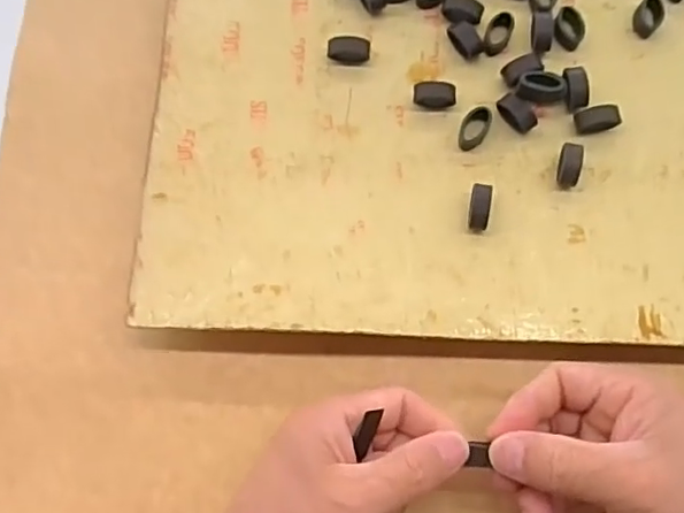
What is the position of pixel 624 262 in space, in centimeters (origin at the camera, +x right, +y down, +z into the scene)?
(14.0, 0.3, 33.6)

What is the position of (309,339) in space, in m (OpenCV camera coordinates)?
(-0.016, 0.043, 0.350)

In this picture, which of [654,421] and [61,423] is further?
[61,423]

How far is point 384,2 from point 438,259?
0.15 m

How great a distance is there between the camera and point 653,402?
0.27 meters

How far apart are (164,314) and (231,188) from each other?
73 millimetres

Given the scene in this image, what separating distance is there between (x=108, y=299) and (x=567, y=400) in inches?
9.26

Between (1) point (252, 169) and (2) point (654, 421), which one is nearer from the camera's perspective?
(2) point (654, 421)

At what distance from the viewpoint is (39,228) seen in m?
0.37

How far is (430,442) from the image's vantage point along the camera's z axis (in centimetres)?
28.2

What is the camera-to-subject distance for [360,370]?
1.137 feet

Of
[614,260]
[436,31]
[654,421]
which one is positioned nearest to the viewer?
[654,421]

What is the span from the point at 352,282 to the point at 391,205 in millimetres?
47

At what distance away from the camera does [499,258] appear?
0.34 metres

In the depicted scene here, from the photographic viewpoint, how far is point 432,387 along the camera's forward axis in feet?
1.13

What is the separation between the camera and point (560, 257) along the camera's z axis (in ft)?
1.10

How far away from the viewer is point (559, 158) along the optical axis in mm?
350

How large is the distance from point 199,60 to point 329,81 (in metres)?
0.07

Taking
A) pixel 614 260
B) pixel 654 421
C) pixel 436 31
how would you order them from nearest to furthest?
pixel 654 421
pixel 614 260
pixel 436 31

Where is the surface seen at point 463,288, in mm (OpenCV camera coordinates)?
(59, 16, 333)

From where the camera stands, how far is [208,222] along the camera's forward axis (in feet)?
1.14
